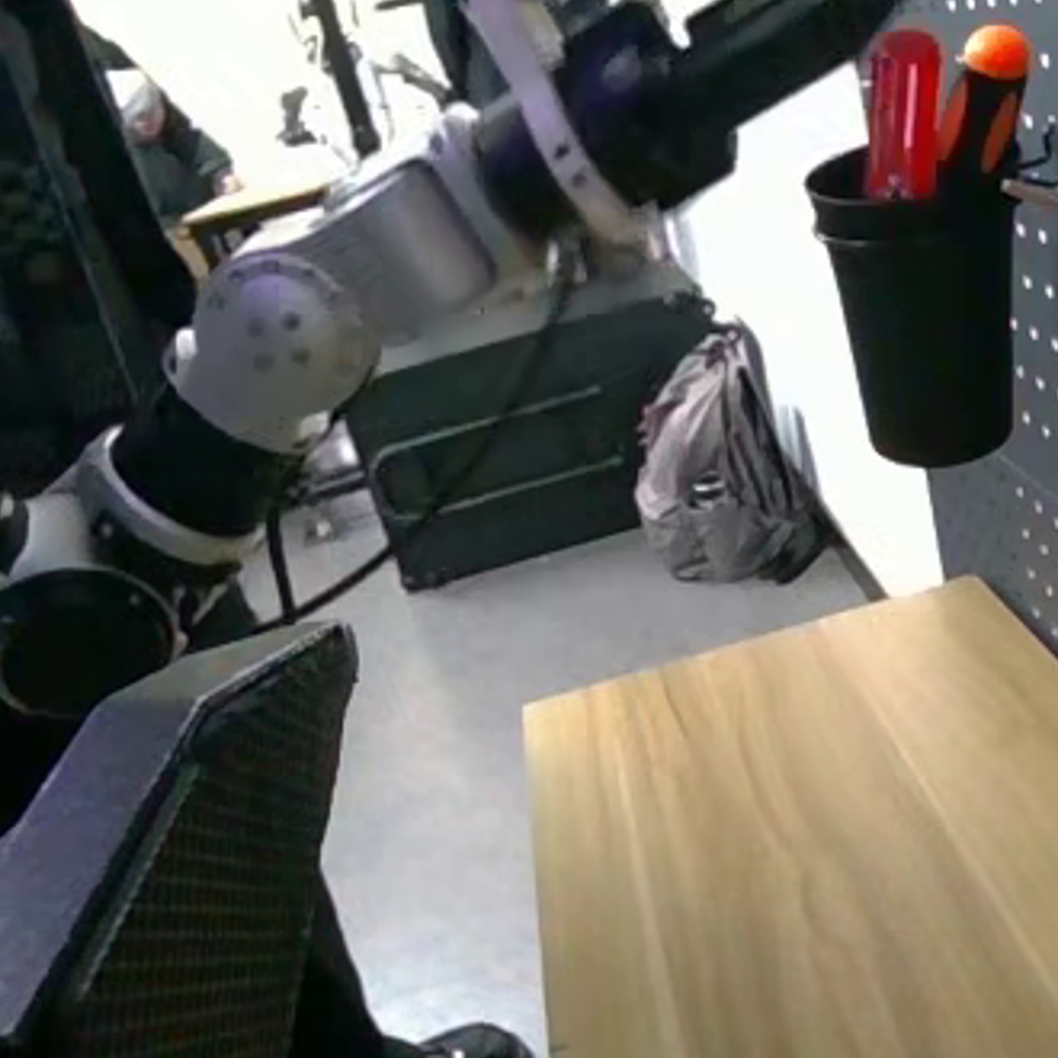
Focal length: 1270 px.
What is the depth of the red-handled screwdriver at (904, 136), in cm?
40.3
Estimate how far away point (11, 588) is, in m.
0.437
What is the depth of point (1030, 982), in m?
0.468
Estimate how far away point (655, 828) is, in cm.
62.0
